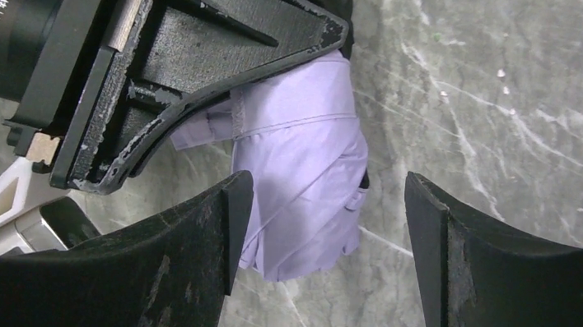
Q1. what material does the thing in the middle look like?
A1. thin fabric

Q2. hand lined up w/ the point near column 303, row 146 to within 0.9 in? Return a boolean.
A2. True

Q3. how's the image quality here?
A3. a bit soft and grainy

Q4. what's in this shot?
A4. A folded lavender bundle with a strap around it lies on a grey, marble-look surface, with black gripper parts at the top left and along the bottom.

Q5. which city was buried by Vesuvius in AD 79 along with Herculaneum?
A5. Pompeii

